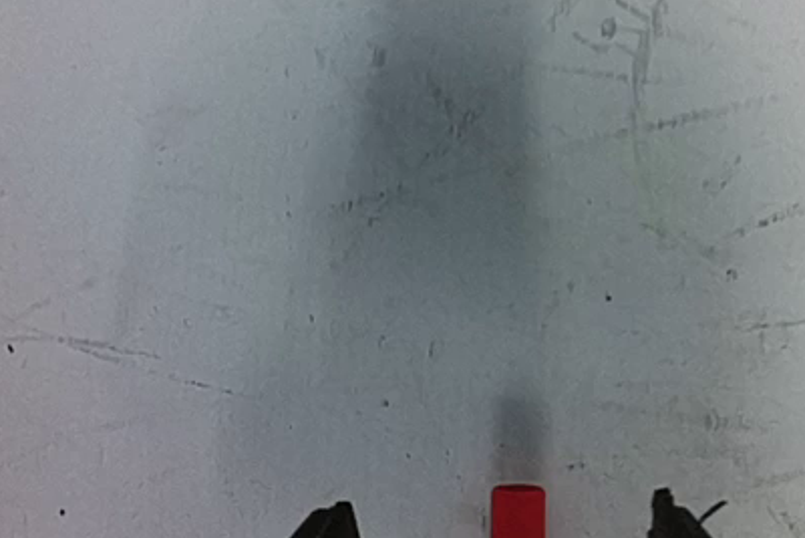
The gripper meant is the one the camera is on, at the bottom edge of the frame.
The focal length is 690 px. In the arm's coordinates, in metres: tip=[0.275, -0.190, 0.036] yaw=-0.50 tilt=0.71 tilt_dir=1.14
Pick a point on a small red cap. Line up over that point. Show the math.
Small red cap: at (518, 508)
Going straight down, the gripper lands at: (521, 494)
Gap right in the picture ≈ -0.001 m
Gap up in the picture ≈ -0.003 m
Picture right, in the arm's axes = (cos(yaw), sin(yaw)) = (cos(-0.50), sin(-0.50)) = (0.878, -0.479)
Picture up, in the arm's axes = (-sin(yaw), cos(yaw)) = (0.479, 0.878)
Move = gap right · picture right + gap up · picture up = -0.001 · (0.878, -0.479) + (-0.003) · (0.479, 0.878) = (-0.002, -0.002) m
New position = tip + move = (0.275, -0.190) + (-0.002, -0.002) = (0.273, -0.192) m
Length of the move = √((-0.002)² + (-0.002)²) = 0.003 m
Lined up before moving (within 0.02 m)? 0.003 < 0.02, so yes
